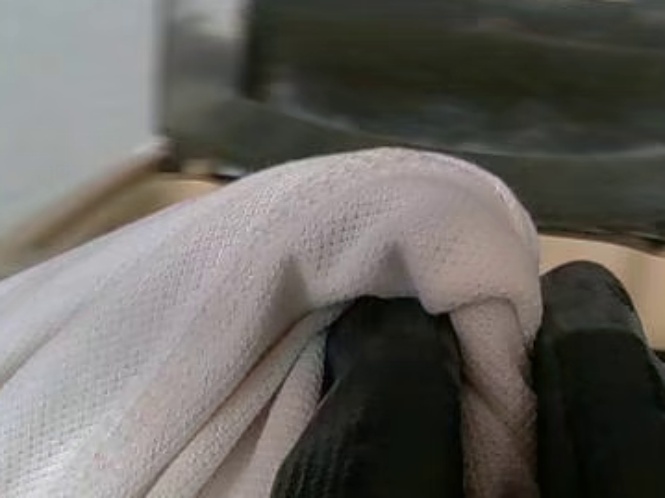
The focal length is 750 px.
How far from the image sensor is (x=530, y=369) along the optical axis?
0.245 ft

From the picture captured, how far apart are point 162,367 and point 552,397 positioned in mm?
40

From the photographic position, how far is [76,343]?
0.086 meters

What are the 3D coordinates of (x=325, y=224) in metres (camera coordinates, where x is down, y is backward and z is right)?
(-0.003, -0.080, -0.001)

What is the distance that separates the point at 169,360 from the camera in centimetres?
8.1

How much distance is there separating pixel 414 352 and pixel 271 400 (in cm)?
2.1

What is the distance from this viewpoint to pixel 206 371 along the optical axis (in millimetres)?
81

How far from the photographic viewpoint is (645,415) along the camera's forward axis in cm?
6.2

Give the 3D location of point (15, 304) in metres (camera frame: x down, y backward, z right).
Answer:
(0.007, -0.103, -0.041)

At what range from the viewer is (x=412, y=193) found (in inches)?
3.09

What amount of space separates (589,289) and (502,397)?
1.8cm

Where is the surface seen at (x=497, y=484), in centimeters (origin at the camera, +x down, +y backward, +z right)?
(2.3, -7.1, 1.6)

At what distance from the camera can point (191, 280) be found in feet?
0.269

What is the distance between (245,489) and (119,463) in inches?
0.52

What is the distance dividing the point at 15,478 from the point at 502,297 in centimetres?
5.4

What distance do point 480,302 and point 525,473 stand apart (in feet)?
0.056

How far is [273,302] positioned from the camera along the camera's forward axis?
8.0 centimetres

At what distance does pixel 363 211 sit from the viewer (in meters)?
0.079
